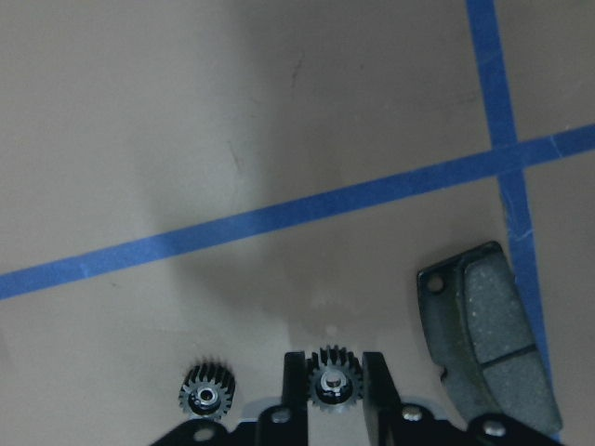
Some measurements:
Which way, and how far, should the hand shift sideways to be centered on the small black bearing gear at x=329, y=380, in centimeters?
Left 0.2 cm.
